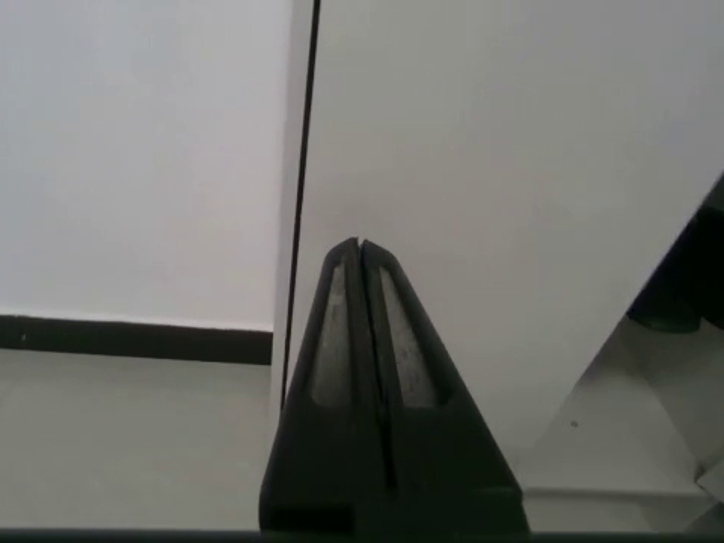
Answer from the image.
Query: Checking: how far is the black slippers at pixel <705, 287> from my camera right now?
Result: Approximately 40.3 cm
Query: what is distance of the spot at pixel <23, 257> to the camera
Result: Approximately 51.0 cm
Query: Distance between the black slippers at pixel <705, 287> and the spot at pixel <86, 312> please
Result: Approximately 61.8 cm
Query: The spot at pixel <643, 299> is how far from the spot at pixel <650, 125>?
Result: Approximately 18.6 cm
Query: is the spot at pixel <94, 190> nearer to camera compared to the spot at pixel <190, 33>
Result: No
Query: From this vantage point, how far off is the spot at pixel <86, 312>?
Result: Approximately 56.3 cm
